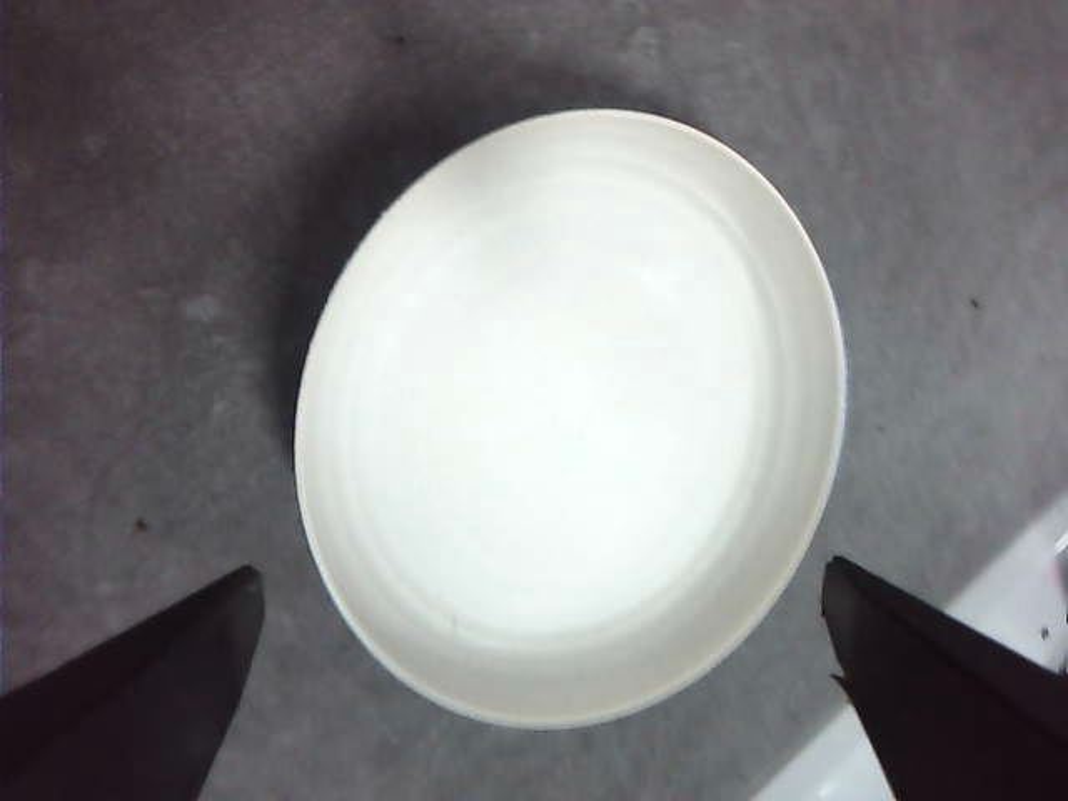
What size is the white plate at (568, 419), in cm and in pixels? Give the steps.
Real span ≈ 20.5 cm
Edges: (483, 720), (655, 118)
Span in pixels = √((655 - 483)² + (720 - 118)²) = 626 px
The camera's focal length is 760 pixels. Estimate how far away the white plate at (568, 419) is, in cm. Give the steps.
Depth = focal length × real span / span in pixels = 760 × 20.5 / 626 = 24.9 cm
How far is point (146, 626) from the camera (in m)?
0.101
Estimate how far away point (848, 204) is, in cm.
31.3
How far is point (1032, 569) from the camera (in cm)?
39.0
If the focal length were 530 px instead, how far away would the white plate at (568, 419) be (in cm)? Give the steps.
Depth = focal length × real span / span in pixels = 530 × 20.5 / 626 = 17.4 cm
